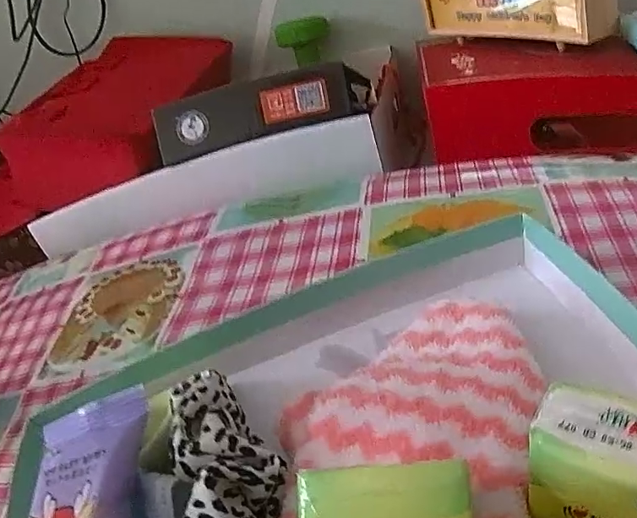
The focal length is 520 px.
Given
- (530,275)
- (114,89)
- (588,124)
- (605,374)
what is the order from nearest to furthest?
(605,374) < (530,275) < (588,124) < (114,89)

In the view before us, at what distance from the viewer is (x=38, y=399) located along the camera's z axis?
321 mm

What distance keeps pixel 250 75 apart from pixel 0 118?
478 mm

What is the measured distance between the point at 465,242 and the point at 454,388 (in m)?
0.11

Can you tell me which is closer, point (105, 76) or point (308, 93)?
point (308, 93)

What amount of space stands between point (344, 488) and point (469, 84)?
410 millimetres

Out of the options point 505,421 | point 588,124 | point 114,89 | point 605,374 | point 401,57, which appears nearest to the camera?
point 505,421

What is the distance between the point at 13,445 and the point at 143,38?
60.0 centimetres

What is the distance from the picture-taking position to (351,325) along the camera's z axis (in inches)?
10.50

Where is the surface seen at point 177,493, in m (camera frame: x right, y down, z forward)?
(-0.049, 0.076, 0.158)

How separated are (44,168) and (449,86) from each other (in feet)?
1.40

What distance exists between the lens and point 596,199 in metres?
0.31

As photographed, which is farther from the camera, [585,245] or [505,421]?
[585,245]

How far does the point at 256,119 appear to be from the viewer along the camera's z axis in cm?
46.5

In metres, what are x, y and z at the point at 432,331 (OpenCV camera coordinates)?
(0.049, 0.031, 0.218)

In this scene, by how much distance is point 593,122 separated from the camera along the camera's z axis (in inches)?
16.79

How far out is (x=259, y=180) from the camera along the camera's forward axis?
1.568ft

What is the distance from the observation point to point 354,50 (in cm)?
69.8

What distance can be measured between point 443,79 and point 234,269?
267 mm

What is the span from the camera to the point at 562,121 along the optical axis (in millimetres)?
433

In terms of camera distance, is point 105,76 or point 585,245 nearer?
point 585,245

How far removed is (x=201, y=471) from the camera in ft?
0.49

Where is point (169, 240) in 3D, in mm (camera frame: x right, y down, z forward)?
(-124, -20, 424)
